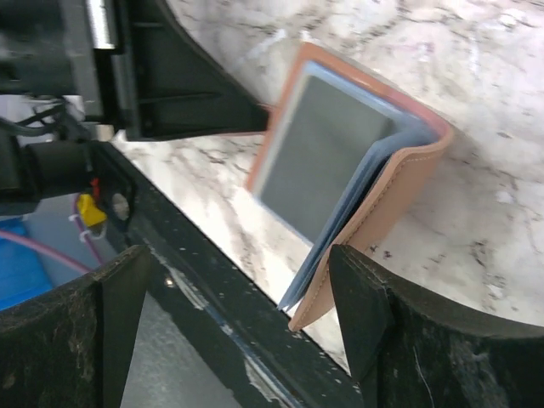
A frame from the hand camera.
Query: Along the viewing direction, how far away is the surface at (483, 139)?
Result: Approx. 167 mm.
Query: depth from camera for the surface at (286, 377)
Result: Approx. 289 mm.
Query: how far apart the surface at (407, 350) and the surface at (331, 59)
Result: Approx. 166 mm.
